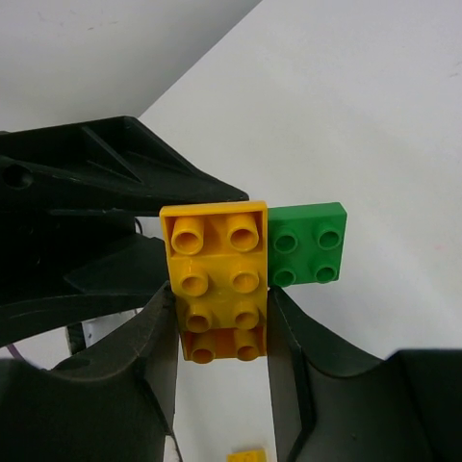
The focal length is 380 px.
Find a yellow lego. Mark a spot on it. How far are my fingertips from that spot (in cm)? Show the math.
Where the fingertips would meet: pixel (223, 293), depth ≈ 14.9 cm
Yellow lego: pixel (217, 241), depth ≈ 11.9 cm
Ahead = object depth - fingertip depth = 11.9 - 14.9 = -3.0 cm
Right of the fingertips ≈ -0.2 cm
Down from the fingertips ≈ -2.1 cm
Distance = √(ahead² + right² + down²) = √((-3.0)² + (-0.2)² + (-2.1)²) = 3.7 cm
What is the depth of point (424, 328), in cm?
31.6
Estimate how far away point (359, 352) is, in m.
0.081
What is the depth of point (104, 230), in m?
0.190
